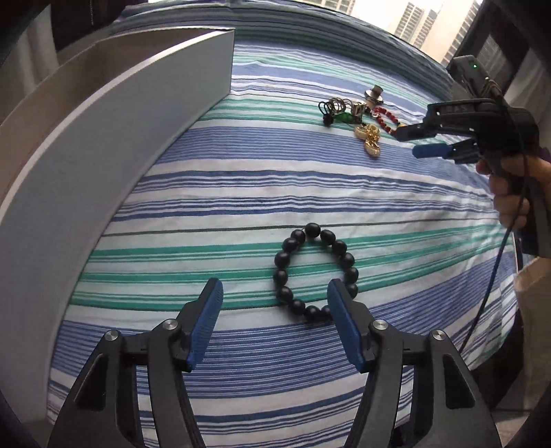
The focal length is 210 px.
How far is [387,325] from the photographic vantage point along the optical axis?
0.240 ft

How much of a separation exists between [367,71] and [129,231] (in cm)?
60.7

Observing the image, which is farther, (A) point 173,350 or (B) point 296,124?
(B) point 296,124

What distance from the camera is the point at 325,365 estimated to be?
0.129 m

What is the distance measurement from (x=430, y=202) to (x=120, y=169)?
0.341 m

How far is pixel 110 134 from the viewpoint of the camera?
10.7cm

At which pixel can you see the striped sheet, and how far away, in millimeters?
[276,193], 184 millimeters

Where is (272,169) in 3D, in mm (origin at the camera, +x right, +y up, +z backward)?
(-1, 55, -195)

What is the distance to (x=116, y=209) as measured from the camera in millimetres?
149

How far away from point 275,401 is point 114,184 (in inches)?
8.09

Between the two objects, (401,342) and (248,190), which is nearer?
(401,342)

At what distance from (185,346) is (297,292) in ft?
0.324

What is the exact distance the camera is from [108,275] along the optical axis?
0.128 metres

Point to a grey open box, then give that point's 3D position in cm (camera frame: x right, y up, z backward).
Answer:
(113,145), at (-11.8, 6.1, -11.5)

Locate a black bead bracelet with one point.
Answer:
[314,272]

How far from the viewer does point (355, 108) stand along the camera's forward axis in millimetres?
245

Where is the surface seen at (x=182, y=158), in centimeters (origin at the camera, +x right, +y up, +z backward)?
(-8.8, 6.8, -18.4)

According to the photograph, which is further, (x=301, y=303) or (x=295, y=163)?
(x=295, y=163)

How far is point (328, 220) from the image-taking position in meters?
0.182

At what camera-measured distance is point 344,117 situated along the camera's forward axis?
0.826 feet
